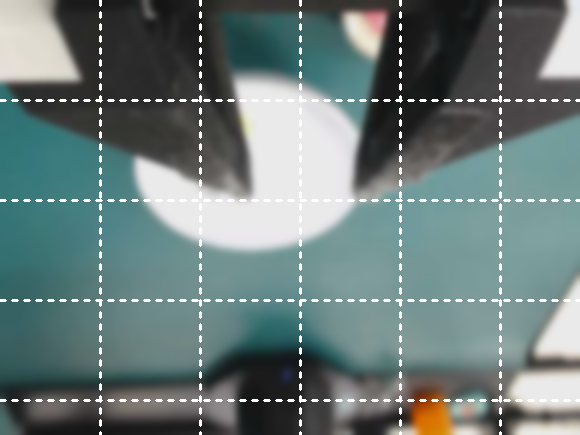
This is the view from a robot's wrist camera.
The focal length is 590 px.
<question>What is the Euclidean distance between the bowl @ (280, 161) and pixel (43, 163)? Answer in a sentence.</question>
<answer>It comes to 19.1 cm.</answer>
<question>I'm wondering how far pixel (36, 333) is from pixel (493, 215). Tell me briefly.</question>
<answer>Approximately 51.8 cm.</answer>
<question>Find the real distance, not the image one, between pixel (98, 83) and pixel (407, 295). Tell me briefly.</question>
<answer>Estimated: 60.5 cm.</answer>
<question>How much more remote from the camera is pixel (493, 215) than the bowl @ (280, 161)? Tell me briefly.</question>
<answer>Close to 9.5 cm.</answer>
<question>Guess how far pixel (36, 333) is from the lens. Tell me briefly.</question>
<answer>Around 67.8 cm.</answer>
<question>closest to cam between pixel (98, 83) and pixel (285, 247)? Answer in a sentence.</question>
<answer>Pixel (98, 83) is closer.</answer>
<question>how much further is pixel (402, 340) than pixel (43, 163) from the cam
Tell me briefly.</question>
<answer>26.4 cm, approximately.</answer>
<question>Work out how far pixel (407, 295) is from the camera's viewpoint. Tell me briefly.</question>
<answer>About 65.5 cm.</answer>
